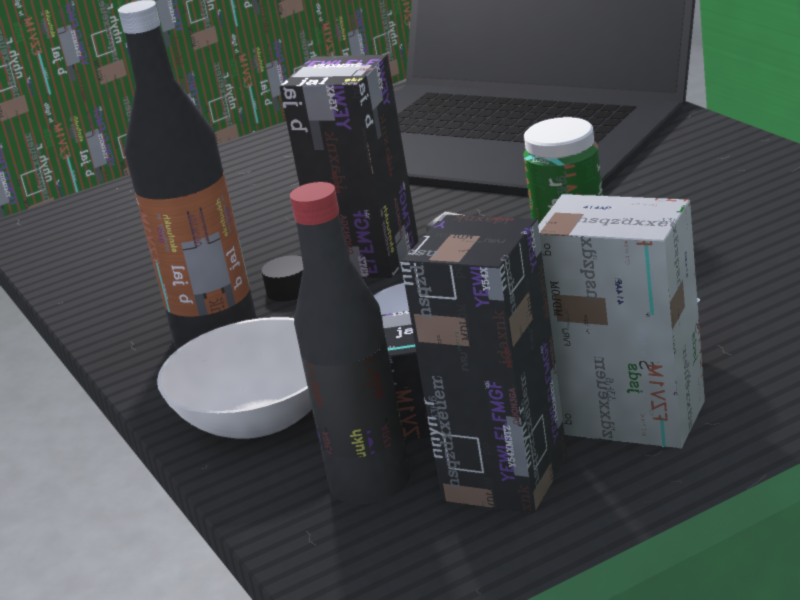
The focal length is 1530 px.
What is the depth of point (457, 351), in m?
1.00
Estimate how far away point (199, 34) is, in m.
4.14
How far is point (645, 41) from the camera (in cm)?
164.4
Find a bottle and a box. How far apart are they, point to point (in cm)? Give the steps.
Bottle: at (345, 359), depth: about 102.9 cm
Box: at (624, 317), depth: about 104.9 cm
Difference in the image plane: about 19.3 cm
Depth difference = 104.9 - 102.9 = 2.0 cm
Distance = sqrt(difference in the image plane^2 + depth difference^2) = sqrt(19.3^2 + 2.0^2) = 19.4 cm
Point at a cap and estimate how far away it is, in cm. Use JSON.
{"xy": [283, 278], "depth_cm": 137.2}
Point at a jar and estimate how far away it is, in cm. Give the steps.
Pixel: (560, 163)
Edge pixels: (526, 174), (599, 164)
Size in pixels = sqrt((599 - 526)^2 + (174 - 164)^2) = 74 px
Real size: about 6.5 cm
Depth = focal length * real size / size in pixels = 1530 * 6.5 / 74 = 134.4 cm
